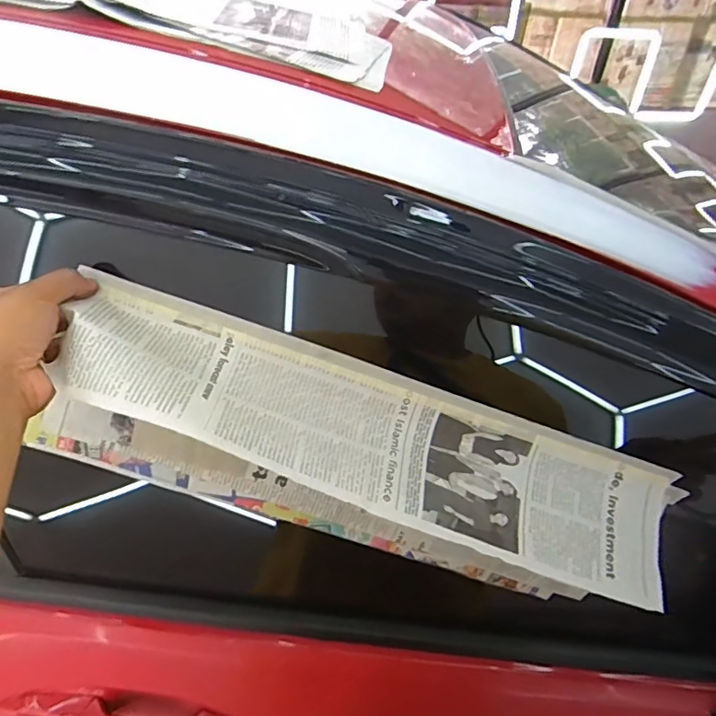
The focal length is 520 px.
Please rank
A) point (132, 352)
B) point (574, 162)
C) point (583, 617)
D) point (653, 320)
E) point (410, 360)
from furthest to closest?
point (574, 162)
point (410, 360)
point (583, 617)
point (653, 320)
point (132, 352)

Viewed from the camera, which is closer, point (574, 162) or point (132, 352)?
point (132, 352)

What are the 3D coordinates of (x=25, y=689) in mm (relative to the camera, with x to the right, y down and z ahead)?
(-368, 367, 573)

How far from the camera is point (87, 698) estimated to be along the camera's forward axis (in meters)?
0.564

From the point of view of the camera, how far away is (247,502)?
0.492 meters

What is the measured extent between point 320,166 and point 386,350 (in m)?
0.410

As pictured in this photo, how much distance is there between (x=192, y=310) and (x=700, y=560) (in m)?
0.645

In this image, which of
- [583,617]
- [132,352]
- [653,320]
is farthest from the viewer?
[583,617]

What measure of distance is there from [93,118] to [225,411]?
25.5cm

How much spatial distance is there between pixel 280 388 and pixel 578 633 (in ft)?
1.578

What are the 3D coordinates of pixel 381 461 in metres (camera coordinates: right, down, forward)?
(0.019, 0.086, 0.430)

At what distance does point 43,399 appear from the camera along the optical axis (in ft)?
1.182

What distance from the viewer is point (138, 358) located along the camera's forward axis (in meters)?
0.385

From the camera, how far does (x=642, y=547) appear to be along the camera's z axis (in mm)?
464

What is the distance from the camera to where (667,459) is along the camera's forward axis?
63.6 centimetres

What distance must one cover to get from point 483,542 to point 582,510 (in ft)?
0.362

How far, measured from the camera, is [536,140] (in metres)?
1.455

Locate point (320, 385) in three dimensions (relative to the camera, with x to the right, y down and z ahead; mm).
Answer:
(-32, 24, 448)

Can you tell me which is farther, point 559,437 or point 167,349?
point 559,437

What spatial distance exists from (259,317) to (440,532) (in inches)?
49.64

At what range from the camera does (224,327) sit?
1.434 feet

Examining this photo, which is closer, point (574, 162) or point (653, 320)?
point (653, 320)

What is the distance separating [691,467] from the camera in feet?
2.059
